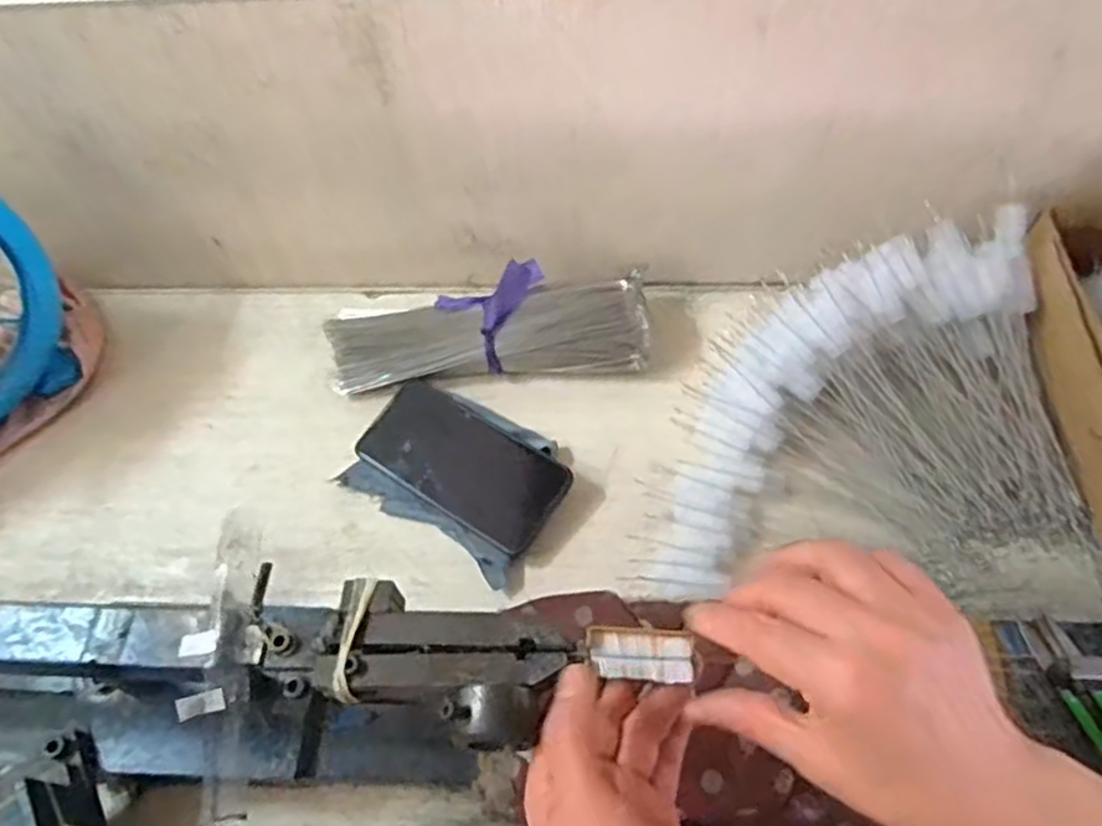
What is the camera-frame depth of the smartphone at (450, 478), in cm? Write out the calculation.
Edges: (383, 408), (549, 517)
Actual size parallel to the image plane ≈ 15.1 cm
Size in pixels = √((549 − 383)² + (517 − 408)²) = 199 px
Focal length ≈ 740 px
Depth = focal length × actual size ÷ size in pixels = 740 × 15.1 ÷ 199 = 56.2 cm
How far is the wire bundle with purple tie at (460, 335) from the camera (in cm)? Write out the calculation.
Edges: (333, 361), (648, 317)
Actual size parallel to the image plane ≈ 25.9 cm
Size in pixels = √((648 − 333)² + (361 − 317)²) = 318 px
Depth = focal length × actual size ÷ size in pixels = 740 × 25.9 ÷ 318 = 60.3 cm
